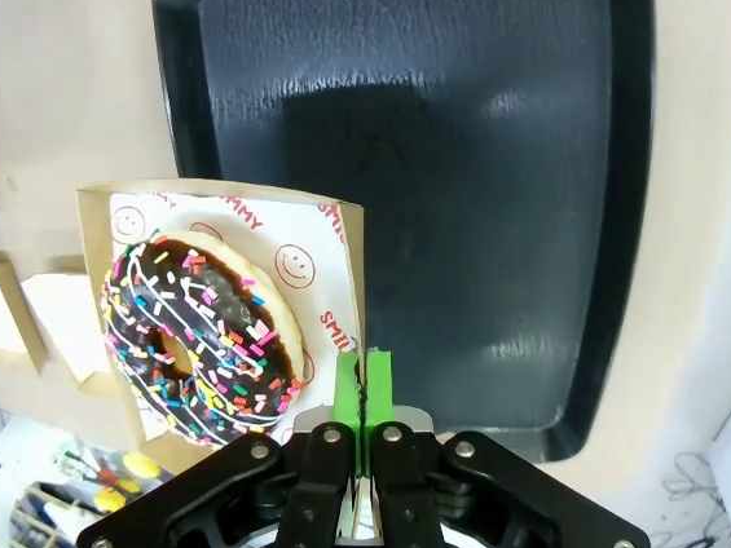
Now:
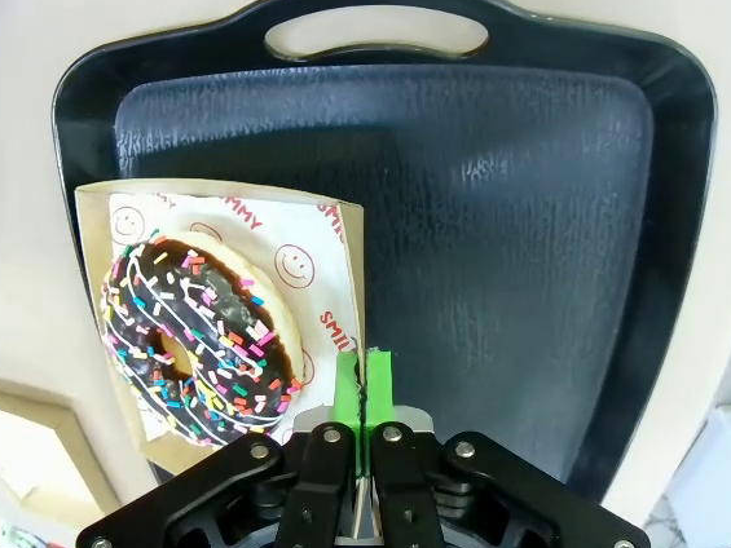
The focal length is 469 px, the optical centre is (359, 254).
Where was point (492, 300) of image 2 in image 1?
[493, 128]
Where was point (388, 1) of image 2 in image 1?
out of view
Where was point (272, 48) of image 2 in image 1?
out of view
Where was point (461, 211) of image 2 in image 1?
[461, 54]
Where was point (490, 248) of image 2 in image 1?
[487, 84]
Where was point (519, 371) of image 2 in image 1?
[523, 198]
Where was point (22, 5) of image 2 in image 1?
out of view
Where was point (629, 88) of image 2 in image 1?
out of view
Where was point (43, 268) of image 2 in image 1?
[129, 132]
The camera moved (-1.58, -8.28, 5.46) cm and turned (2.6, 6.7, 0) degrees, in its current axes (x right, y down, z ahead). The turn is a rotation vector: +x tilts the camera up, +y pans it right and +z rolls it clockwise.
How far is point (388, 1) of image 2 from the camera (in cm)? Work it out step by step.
Match in image 1: out of view, so can't triangulate
Estimated depth: about 14.7 cm
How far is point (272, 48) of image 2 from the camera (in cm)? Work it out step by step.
Match in image 1: out of view, so can't triangulate
Estimated depth: about 17.2 cm
